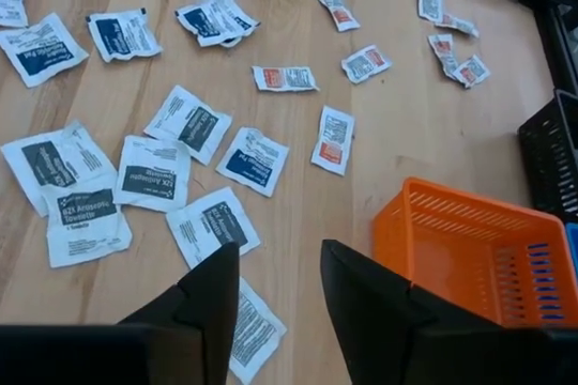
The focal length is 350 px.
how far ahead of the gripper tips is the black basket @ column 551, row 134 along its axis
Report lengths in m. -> 0.250
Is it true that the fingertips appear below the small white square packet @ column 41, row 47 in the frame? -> yes
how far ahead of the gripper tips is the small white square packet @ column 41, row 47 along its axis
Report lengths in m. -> 0.185
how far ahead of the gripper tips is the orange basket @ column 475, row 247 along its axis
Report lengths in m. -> 0.181
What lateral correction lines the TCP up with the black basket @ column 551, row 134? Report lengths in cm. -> right by 30.0
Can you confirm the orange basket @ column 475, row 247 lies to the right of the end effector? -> yes
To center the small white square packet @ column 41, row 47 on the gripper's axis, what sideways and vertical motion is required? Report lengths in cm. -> left by 16.3 and up by 6.8
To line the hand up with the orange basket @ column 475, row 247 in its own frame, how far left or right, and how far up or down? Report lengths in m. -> right by 0.201 and down by 0.100
